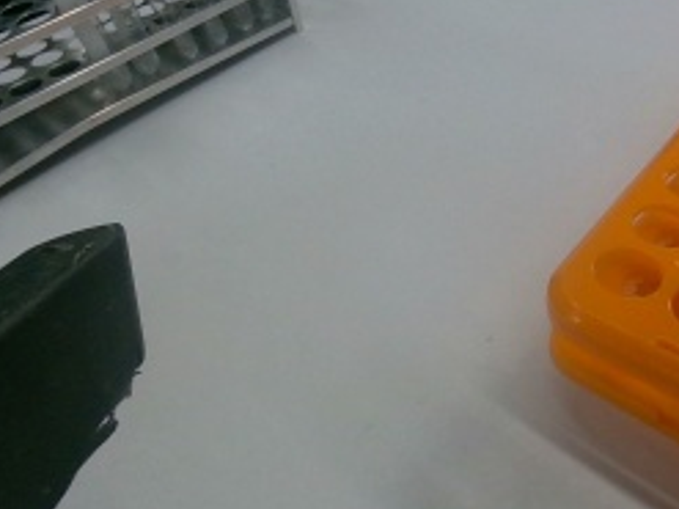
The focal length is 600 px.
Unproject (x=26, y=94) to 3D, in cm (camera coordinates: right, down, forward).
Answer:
(-16.8, -8.6, 33.6)

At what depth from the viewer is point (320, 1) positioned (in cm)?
45.6

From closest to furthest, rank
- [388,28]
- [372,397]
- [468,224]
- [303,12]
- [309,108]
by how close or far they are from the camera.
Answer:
[372,397], [468,224], [309,108], [388,28], [303,12]

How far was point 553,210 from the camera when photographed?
250 millimetres

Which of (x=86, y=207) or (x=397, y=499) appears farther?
(x=86, y=207)

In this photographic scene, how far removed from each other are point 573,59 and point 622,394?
0.755 ft

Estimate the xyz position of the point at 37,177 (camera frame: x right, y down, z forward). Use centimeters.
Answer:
(-17.2, -4.4, 35.7)

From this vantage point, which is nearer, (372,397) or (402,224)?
(372,397)

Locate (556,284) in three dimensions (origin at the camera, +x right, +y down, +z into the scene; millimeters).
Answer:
(62, 9, 165)

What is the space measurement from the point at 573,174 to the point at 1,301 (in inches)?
9.64

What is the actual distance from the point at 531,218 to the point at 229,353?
136mm

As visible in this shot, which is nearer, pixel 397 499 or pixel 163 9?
pixel 397 499

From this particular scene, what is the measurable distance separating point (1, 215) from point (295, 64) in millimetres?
193

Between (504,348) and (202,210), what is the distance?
0.17 metres

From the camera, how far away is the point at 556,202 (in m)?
0.25

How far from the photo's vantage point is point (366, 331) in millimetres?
228

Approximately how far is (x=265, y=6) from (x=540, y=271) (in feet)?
0.92

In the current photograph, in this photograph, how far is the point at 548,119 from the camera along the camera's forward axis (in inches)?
11.62

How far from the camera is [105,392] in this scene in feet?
0.27

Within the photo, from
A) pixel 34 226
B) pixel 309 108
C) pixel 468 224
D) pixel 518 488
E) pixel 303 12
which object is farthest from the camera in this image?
pixel 303 12

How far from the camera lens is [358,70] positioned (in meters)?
0.37

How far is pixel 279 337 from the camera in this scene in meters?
0.24

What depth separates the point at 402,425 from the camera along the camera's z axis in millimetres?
197
